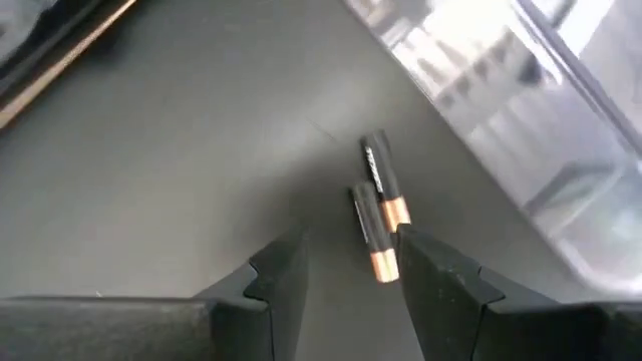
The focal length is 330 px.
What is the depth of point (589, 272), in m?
0.142
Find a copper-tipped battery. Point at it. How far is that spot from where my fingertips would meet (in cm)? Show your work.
Where the fingertips would meet: pixel (354, 240), depth: about 11.0 cm
Copper-tipped battery: pixel (364, 195), depth: about 14.2 cm
Ahead = object depth - fingertip depth = 14.2 - 11.0 = 3.2 cm
Right of the fingertips: about 0.8 cm
Down from the fingertips: about -1.4 cm
Total distance = sqrt(ahead^2 + right^2 + down^2) = sqrt(3.2^2 + 0.8^2 + (-1.4)^2) = 3.6 cm
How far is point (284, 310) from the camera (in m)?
0.069
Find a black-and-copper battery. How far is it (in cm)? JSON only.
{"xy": [375, 144], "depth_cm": 14.1}
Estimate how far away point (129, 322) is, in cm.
3.4
